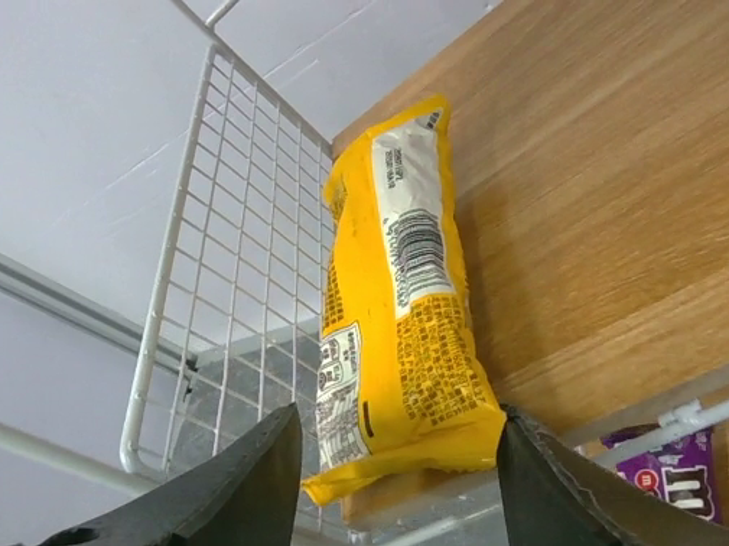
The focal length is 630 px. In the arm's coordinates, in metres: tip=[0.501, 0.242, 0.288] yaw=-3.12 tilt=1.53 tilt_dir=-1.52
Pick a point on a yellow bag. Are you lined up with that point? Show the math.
Yellow bag: at (409, 410)
Going straight down, the gripper lands at: (416, 431)
Offset right in the image ≈ -0.002 m
Offset up in the image ≈ 0.005 m
Image right, in the arm's axes = (cos(yaw), sin(yaw)) = (cos(-3.12), sin(-3.12)) = (-1.000, -0.022)
Image up, in the arm's axes = (-sin(yaw), cos(yaw)) = (0.022, -1.000)
Move = offset right × image right + offset up × image up = -0.002 × (-1.000, -0.022) + 0.005 × (0.022, -1.000) = (0.002, -0.005) m
New position = tip + move = (0.501, 0.242) + (0.002, -0.005) = (0.503, 0.237) m
Distance to move = √(0.002² + (-0.005)²) = 0.005 m
Lined up (within 0.02 m)? 0.005 < 0.02, so yes
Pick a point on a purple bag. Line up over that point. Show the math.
Purple bag: at (669, 470)
Going straight down, the gripper lands at: (416, 431)
Offset right in the image ≈ 0.007 m
Offset up in the image ≈ 0.071 m (as if seen from straight overhead; perspective puts the point's pixel below the landing spot)
Image right, in the arm's axes = (cos(yaw), sin(yaw)) = (cos(-3.12), sin(-3.12)) = (-1.000, -0.022)
Image up, in the arm's axes = (-sin(yaw), cos(yaw)) = (0.022, -1.000)
Move = offset right × image right + offset up × image up = 0.007 × (-1.000, -0.022) + 0.071 × (0.022, -1.000) = (-0.005, -0.071) m
New position = tip + move = (0.501, 0.242) + (-0.005, -0.071) = (0.496, 0.171) m
Distance to move = √((-0.005)² + (-0.071)²) = 0.071 m
Already lined up (within 0.02 m)? 0.071 ≥ 0.02, so no
